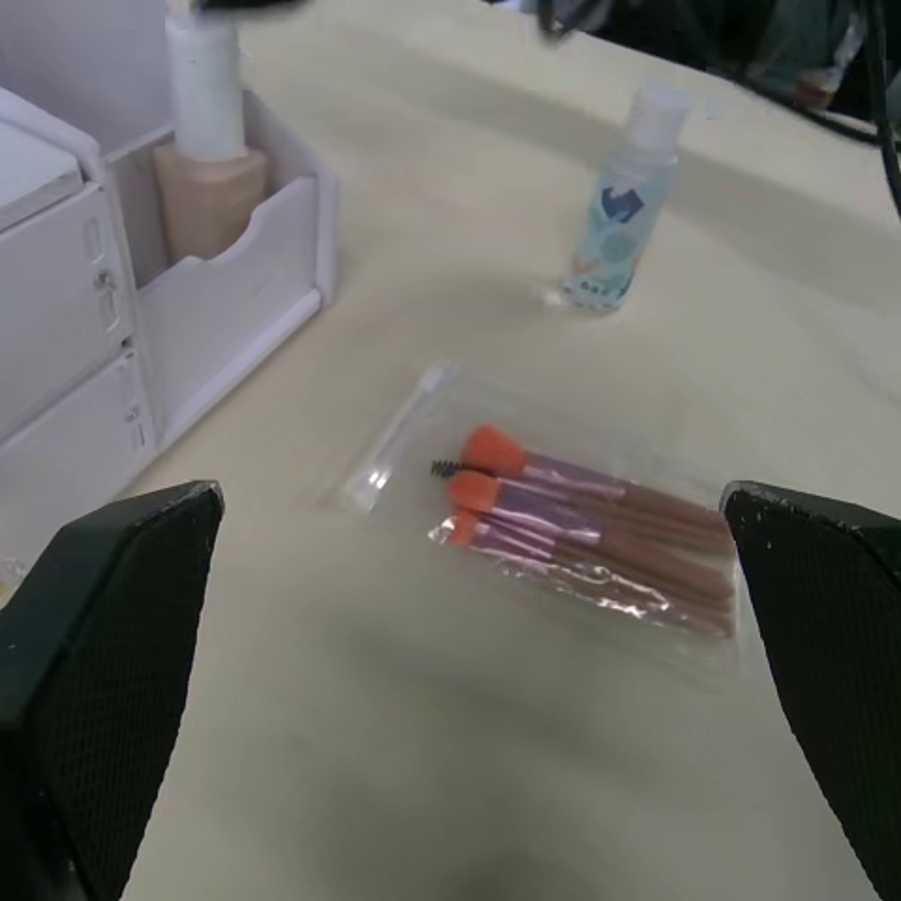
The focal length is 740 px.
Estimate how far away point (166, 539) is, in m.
0.080
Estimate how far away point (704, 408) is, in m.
0.325
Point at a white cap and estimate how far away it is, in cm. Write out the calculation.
Position in the image: (661, 107)
Edge pixels: (646, 151), (667, 89)
Span in pixels = sqrt((667 - 646)^2 + (151 - 89)^2) = 65 px
Actual span: about 2.6 cm
Depth = focal length * actual span / span in pixels = 740 * 2.6 / 65 = 29.6 cm
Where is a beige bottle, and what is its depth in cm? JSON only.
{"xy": [211, 177], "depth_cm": 26.9}
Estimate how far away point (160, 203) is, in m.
0.266
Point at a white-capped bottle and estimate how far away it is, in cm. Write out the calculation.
Position in the image: (637, 177)
Edge pixels: (583, 307), (673, 90)
Span in pixels = sqrt((673 - 583)^2 + (307 - 90)^2) = 235 px
Actual span: about 10.1 cm
Depth = focal length * actual span / span in pixels = 740 * 10.1 / 235 = 31.8 cm
